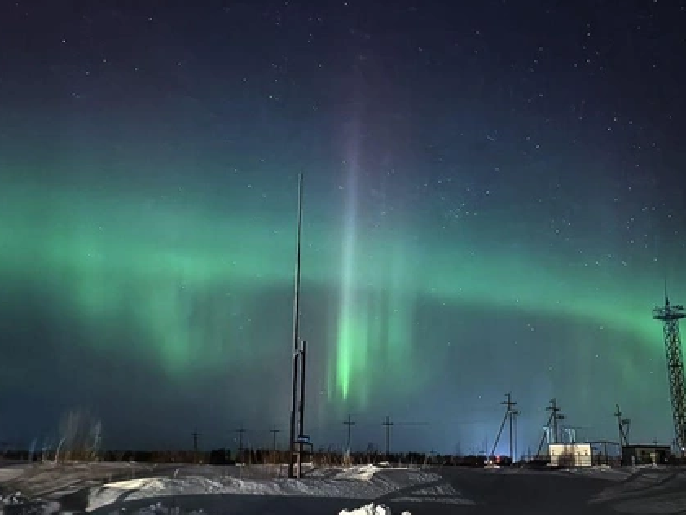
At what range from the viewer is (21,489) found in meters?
19.1

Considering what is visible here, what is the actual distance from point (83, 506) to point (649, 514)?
697 inches

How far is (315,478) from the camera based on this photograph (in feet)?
80.7

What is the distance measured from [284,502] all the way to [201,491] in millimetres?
2232

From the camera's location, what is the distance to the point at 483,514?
22.0 metres

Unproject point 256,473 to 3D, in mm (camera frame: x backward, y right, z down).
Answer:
(-26492, -3117, 7836)

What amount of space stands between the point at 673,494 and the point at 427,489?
11.7 metres

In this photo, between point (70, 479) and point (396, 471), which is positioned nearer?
point (70, 479)

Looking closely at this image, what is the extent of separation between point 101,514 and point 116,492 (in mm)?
2379

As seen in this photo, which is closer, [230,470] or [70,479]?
[70,479]

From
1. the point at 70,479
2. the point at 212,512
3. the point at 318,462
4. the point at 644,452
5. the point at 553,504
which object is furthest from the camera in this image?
the point at 644,452

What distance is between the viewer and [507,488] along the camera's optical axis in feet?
95.3

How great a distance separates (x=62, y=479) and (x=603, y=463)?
59.2 metres

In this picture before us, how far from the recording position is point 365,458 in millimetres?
52605

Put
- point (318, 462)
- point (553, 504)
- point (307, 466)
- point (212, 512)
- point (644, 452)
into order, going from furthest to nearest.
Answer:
point (644, 452), point (318, 462), point (307, 466), point (553, 504), point (212, 512)

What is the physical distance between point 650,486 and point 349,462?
54.6 feet

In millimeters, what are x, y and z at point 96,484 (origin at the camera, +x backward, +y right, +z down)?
(-20209, -6762, 6274)

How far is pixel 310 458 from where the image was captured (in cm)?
4292

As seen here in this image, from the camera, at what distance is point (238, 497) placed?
19445 millimetres

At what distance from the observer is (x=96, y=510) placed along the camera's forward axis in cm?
1709

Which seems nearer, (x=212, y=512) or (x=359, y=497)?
(x=212, y=512)

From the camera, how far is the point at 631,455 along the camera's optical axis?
75570 mm

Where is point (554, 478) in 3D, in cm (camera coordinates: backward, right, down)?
(-3281, 955, 998)
